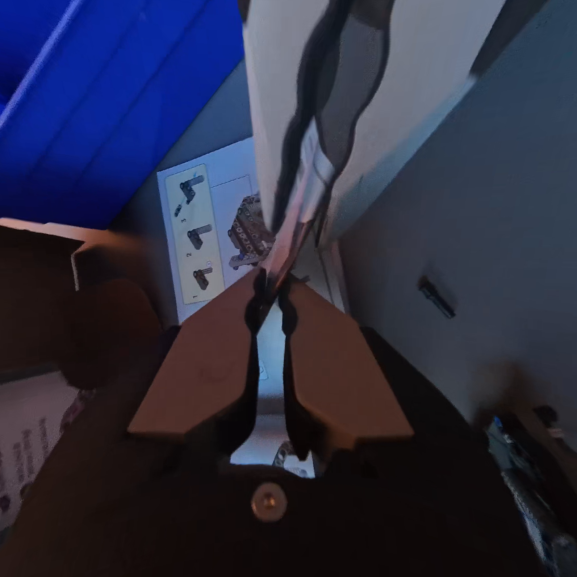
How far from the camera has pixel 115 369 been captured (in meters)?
0.201

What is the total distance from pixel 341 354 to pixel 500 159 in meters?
0.164

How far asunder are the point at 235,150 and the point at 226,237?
63 mm

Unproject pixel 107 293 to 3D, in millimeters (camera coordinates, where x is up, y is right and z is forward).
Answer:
(-5, -142, 219)

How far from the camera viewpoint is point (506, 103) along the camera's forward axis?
0.175 metres

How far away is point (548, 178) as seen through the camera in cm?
16.9

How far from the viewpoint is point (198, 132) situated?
222mm

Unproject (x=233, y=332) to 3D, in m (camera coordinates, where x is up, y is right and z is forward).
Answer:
(-0.014, -0.018, 0.091)

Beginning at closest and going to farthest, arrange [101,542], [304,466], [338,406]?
1. [101,542]
2. [338,406]
3. [304,466]

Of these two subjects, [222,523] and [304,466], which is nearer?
[222,523]

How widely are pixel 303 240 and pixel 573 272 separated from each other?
15.3 centimetres

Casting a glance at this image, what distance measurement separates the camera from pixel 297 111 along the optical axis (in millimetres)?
93

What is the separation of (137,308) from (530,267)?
255 mm

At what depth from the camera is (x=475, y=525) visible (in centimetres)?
5.1

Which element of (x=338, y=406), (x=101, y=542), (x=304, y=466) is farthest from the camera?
(x=304, y=466)

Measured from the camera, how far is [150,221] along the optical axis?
22.9 cm

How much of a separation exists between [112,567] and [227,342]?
5.4 cm

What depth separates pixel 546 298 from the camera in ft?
0.546

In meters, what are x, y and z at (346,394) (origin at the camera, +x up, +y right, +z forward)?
(-0.027, 0.014, 0.073)

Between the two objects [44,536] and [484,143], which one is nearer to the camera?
[44,536]

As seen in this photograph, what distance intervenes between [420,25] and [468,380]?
16.8 cm

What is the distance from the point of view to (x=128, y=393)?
0.070 metres
